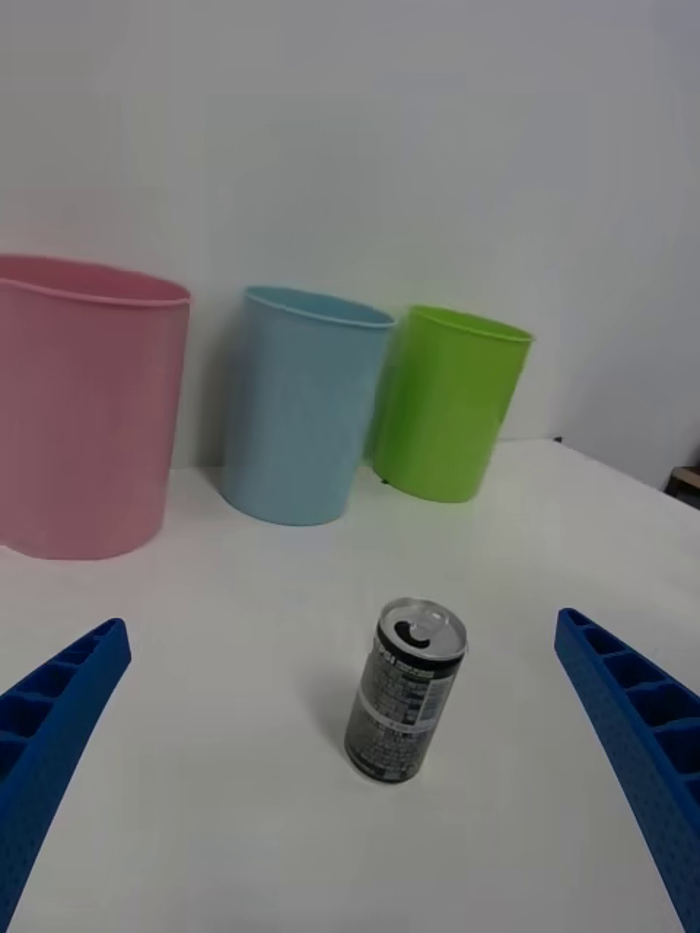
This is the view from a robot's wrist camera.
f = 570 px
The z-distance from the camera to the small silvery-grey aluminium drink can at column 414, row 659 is 31.2 cm.
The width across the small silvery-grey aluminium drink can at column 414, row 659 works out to 4.9 cm.
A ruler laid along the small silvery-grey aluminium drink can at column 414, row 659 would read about 11.2 cm.
